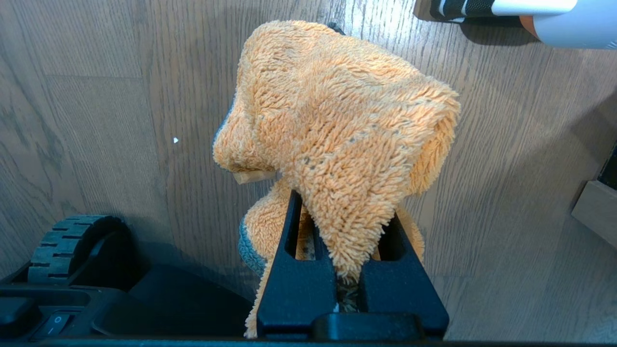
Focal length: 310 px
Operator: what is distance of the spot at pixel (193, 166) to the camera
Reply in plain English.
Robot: Relative to the camera, the spot at pixel (193, 166) sits at a depth of 44 centimetres.
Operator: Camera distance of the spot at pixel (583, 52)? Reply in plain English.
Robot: From the viewpoint of this photo, the spot at pixel (583, 52) is 37 centimetres away.
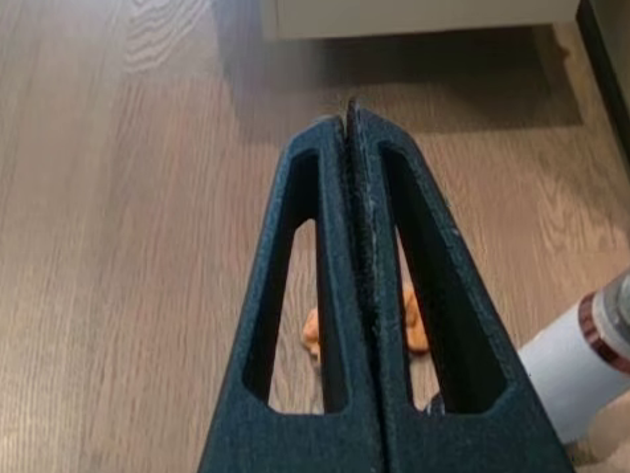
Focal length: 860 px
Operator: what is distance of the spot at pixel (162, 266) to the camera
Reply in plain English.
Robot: Relative to the camera, the spot at pixel (162, 266) sits at a depth of 98 centimetres.
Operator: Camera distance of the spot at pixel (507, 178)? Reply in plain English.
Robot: From the viewpoint of this photo, the spot at pixel (507, 178) is 104 centimetres away.
